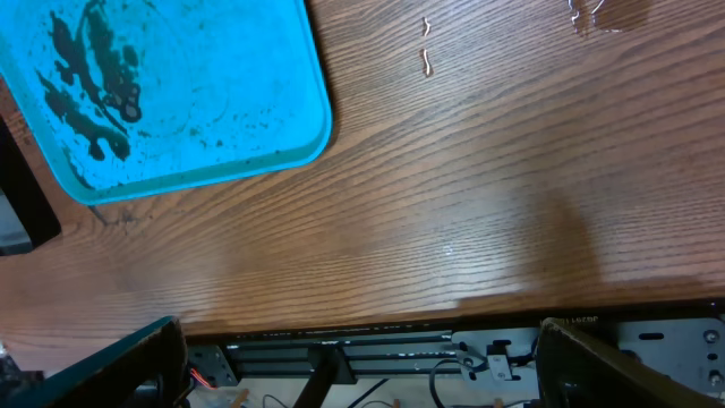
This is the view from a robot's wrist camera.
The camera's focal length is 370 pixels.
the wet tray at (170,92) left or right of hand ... Left
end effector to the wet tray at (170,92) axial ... 12.6in
